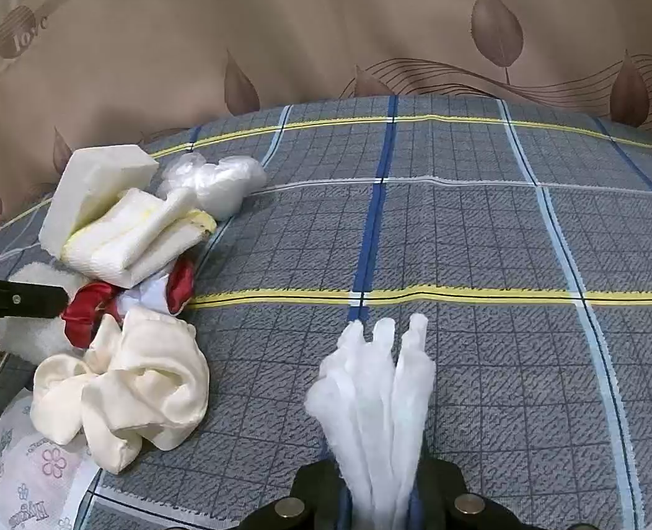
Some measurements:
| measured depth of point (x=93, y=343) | 15.3 centimetres |
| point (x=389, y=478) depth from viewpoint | 8.1 centimetres |
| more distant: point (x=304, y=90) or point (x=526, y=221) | point (x=304, y=90) |
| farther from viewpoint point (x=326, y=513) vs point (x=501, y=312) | point (x=501, y=312) |
